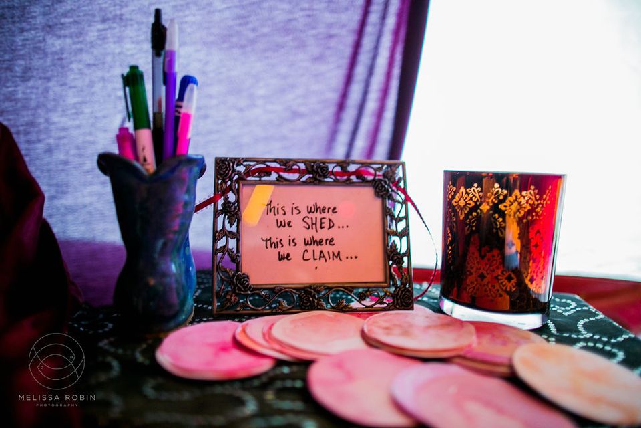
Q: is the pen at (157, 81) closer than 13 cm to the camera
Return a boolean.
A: False
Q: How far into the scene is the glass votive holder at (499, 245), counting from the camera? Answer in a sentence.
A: From where the picture was taken, the glass votive holder at (499, 245) is about 31.9 cm away.
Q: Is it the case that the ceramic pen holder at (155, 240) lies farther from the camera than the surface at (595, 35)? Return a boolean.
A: False
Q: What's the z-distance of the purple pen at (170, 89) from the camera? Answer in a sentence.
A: The camera is separated from the purple pen at (170, 89) by 29.8 cm.
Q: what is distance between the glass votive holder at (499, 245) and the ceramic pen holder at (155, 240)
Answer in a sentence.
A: In the real scene, the glass votive holder at (499, 245) and the ceramic pen holder at (155, 240) are separated by 23.0 cm, point to point.
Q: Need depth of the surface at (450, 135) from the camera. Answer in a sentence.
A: In camera coordinates, the surface at (450, 135) has a depth of 47.0 cm.
